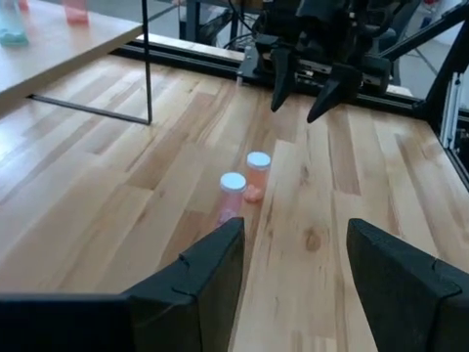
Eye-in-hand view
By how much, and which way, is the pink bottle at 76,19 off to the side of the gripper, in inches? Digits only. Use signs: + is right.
-9.5
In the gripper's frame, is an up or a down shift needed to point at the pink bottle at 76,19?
up
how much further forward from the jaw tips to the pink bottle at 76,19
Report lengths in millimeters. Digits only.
309
